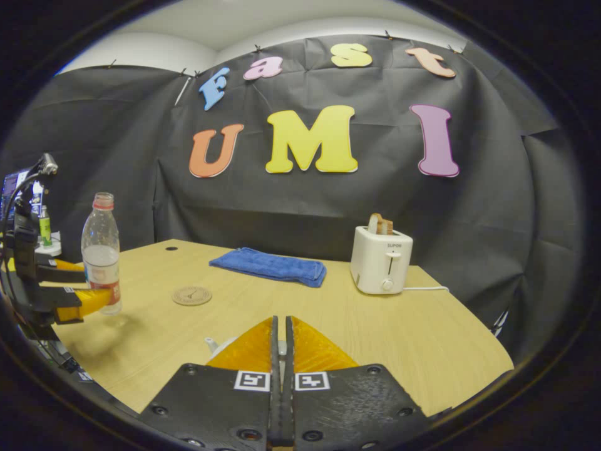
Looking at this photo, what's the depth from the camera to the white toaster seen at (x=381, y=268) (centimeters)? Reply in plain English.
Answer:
Judging by eye, the white toaster seen at (x=381, y=268) is 42.9 cm from the camera.
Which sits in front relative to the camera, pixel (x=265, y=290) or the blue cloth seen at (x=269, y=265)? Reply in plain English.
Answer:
Of the two, pixel (x=265, y=290) and the blue cloth seen at (x=269, y=265), the one nearest the camera is pixel (x=265, y=290).
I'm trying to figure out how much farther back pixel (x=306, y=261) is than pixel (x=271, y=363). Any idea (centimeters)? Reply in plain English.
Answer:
In this image, pixel (x=306, y=261) is behind pixel (x=271, y=363) by roughly 57.3 cm.
